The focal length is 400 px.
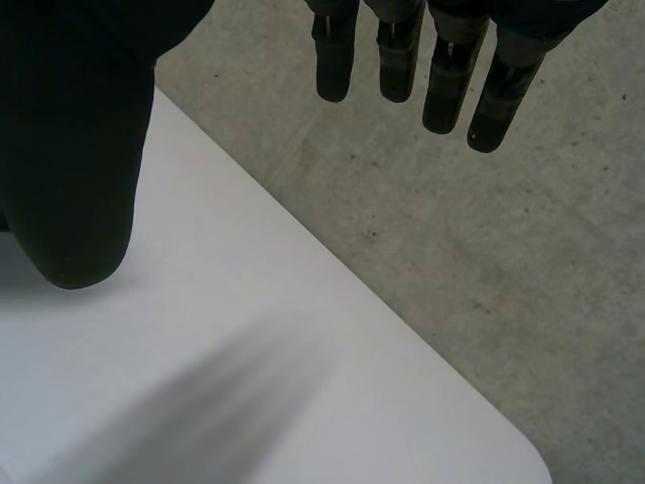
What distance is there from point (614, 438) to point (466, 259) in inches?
13.39

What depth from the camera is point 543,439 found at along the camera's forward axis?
2.065 feet

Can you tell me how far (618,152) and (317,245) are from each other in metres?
0.456

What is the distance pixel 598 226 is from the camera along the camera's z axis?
551 millimetres

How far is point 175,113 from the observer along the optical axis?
758 mm

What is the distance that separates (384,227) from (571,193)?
10.90 inches

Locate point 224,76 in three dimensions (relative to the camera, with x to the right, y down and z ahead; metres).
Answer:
(-0.179, -0.307, 0.747)

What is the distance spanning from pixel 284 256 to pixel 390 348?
21.0 cm

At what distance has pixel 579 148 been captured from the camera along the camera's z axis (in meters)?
0.543

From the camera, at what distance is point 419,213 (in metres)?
0.647

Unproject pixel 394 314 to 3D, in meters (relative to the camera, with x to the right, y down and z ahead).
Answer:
(0.129, 0.129, 0.682)

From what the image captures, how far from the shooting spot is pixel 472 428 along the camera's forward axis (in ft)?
1.835

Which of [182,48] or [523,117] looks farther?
[182,48]

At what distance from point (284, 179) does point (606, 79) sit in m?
0.502

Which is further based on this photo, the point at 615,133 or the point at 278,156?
the point at 278,156

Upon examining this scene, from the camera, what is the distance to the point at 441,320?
2.172ft

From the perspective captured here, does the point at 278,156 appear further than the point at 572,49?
Yes

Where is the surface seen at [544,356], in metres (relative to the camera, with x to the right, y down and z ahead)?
(0.349, 0.182, 0.608)

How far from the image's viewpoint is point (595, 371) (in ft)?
1.916

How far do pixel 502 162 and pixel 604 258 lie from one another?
0.637 feet

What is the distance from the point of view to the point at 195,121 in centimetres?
78.3
